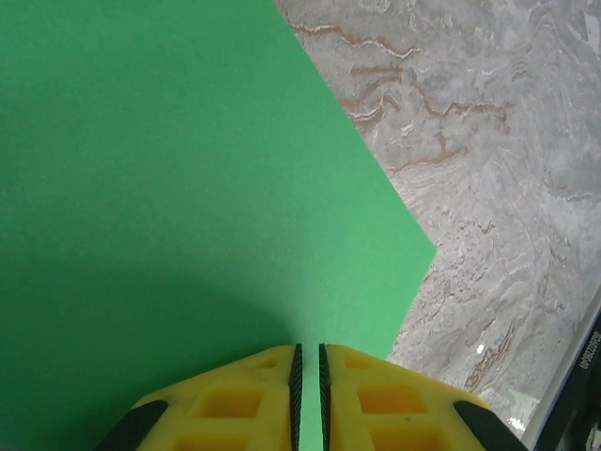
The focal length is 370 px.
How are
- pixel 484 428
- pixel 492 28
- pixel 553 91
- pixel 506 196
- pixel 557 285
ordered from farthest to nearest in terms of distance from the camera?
pixel 557 285 → pixel 553 91 → pixel 506 196 → pixel 492 28 → pixel 484 428

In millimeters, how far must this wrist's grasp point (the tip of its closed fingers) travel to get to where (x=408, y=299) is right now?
47

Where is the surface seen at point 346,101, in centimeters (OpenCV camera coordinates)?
(1.1, -3.3, 9.9)

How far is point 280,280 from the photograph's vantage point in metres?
0.089

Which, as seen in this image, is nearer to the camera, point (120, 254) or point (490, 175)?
point (120, 254)

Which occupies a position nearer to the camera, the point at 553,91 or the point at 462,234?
the point at 462,234

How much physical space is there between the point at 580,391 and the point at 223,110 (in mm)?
329

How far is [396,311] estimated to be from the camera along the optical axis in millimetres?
121

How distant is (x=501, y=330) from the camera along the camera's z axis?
0.184m

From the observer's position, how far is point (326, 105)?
0.094 metres

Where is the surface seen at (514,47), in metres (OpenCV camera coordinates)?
(0.092, -0.078, 0.160)

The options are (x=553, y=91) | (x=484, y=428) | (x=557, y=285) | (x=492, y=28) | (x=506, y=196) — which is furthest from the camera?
(x=557, y=285)

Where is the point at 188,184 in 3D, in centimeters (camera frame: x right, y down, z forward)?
(-2.3, -0.8, 7.2)

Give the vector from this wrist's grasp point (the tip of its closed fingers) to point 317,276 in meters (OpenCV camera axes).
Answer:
(0.002, -0.022, 0.003)

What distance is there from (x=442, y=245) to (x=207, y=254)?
0.314 feet

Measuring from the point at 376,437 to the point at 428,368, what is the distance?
96 millimetres

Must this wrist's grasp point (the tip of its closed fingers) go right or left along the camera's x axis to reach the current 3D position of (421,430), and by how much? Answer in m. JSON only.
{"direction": "right", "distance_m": 0.017}

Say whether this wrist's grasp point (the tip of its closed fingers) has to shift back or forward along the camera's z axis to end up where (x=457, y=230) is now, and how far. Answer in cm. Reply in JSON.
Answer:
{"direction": "forward", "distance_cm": 5.2}

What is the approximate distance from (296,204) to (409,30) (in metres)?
0.069

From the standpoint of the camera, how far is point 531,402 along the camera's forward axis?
227 millimetres

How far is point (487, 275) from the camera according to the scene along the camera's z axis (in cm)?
16.6

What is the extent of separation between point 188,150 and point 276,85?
0.087ft

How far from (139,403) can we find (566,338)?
298 millimetres

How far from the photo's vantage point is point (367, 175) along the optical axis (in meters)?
0.106

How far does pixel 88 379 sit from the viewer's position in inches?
2.53

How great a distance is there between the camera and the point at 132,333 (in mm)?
68

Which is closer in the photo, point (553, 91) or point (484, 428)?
point (484, 428)
